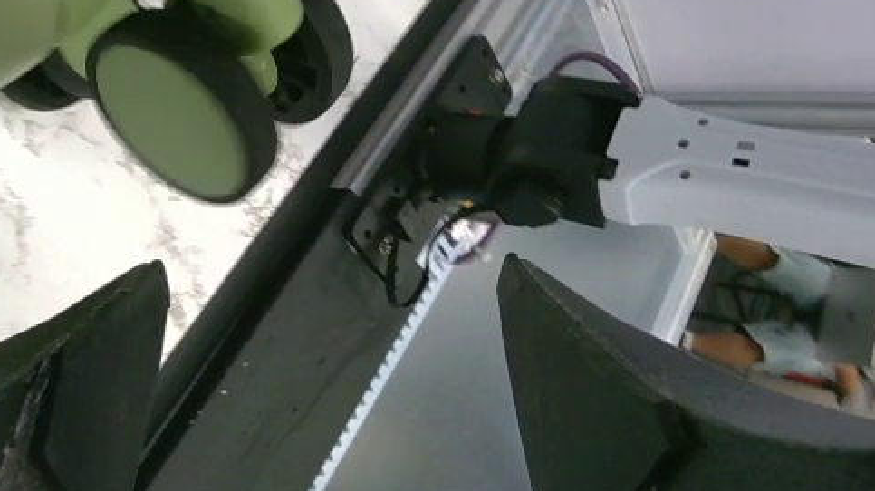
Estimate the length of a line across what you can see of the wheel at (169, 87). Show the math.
Actual size ≈ 5.0 cm
Endpoints: (113, 26), (257, 182)
Size in pixels = √((257 - 113)² + (182 - 26)²) = 212 px
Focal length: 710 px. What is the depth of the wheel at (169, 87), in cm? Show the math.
Depth = focal length · actual size / size in pixels = 710 · 5.0 / 212 = 16.7 cm
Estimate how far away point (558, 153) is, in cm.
40.5
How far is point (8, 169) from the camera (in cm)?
32.3
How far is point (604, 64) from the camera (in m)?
0.674
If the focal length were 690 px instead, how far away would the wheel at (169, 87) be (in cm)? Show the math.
Depth = focal length · actual size / size in pixels = 690 · 5.0 / 212 = 16.3 cm
